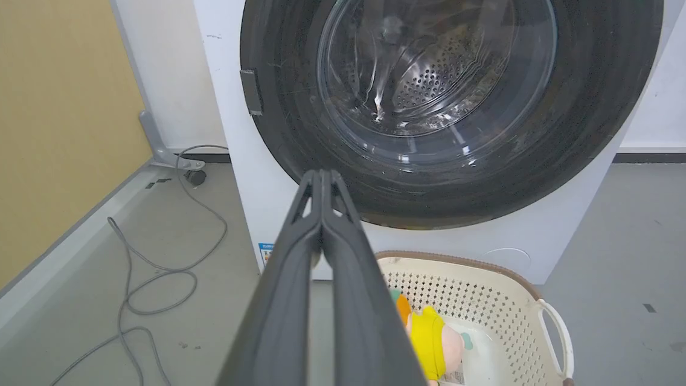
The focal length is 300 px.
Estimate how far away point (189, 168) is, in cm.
108.9
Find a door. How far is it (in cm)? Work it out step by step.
Pixel: (596, 102)
Edge pixels: (243, 90), (642, 90)
Span in the image = 642 − 243 = 399 px
True span ≈ 49.6 cm
Depth = focal length × true span / span in the image = 300 × 49.6 / 399 = 37.3 cm
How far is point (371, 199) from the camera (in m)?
0.474
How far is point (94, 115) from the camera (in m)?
0.847
